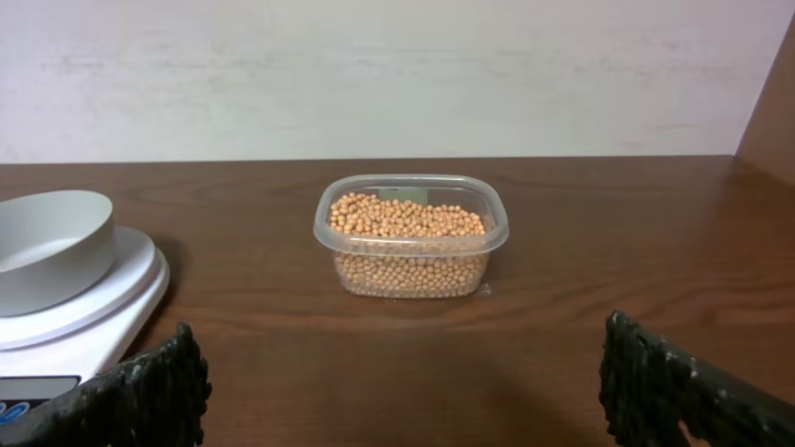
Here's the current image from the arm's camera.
Which direction and how far sideways to align the fingertips with the white scale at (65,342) in inches? Answer in a sentence.
The lateral shift required before the jaws line up with the white scale is 9.2 inches left.

how far ahead along the gripper direction is the white scale
[inches] Answer in a sentence.
The forward offset of the white scale from the gripper's fingertips along the tool axis is 5.9 inches.

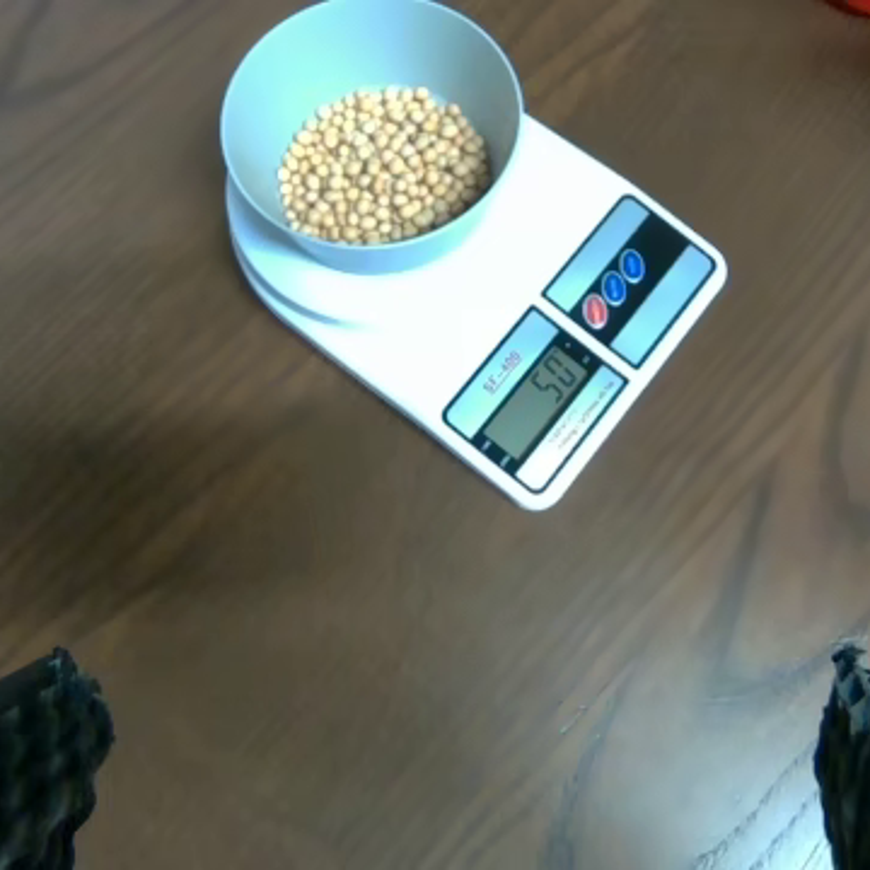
Which direction and how far sideways to align the fingertips with the scale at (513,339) in inches? Answer in a sentence.
The lateral shift required before the jaws line up with the scale is 0.8 inches right.

how far ahead along the gripper direction is the scale
[inches] Answer in a sentence.
The forward offset of the scale from the gripper's fingertips along the tool axis is 10.3 inches.

